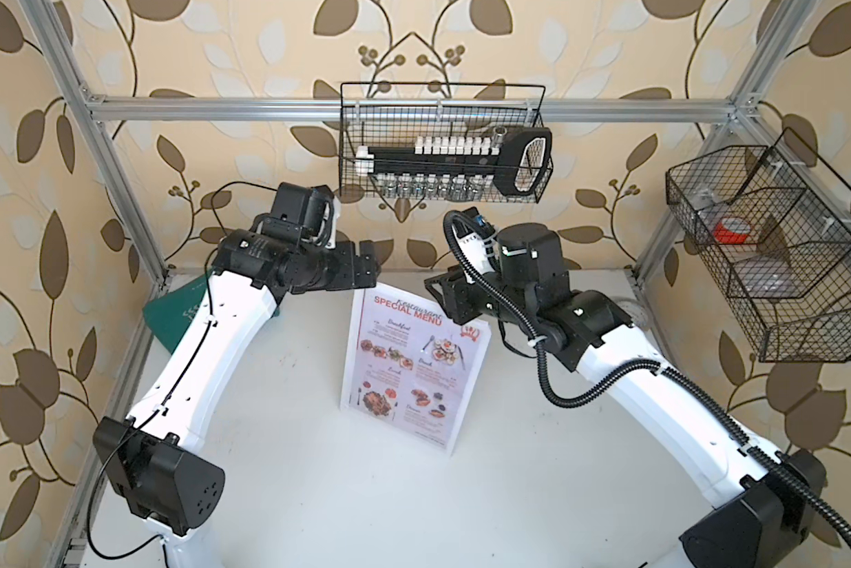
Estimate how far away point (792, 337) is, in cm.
65.3
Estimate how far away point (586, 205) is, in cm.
111.6
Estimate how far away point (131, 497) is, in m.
0.505
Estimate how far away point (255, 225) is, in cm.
60.1
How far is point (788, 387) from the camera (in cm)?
88.8
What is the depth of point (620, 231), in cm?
117.7
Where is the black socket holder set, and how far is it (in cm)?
(514, 161), 85.8 cm
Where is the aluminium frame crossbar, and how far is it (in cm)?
(91, 108), 93.0 cm
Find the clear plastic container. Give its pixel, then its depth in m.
(760, 278), 0.739 m
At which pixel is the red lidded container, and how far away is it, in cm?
(730, 231), 82.2 cm
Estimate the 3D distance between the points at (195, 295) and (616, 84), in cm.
93.1
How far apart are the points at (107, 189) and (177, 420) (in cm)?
78.5
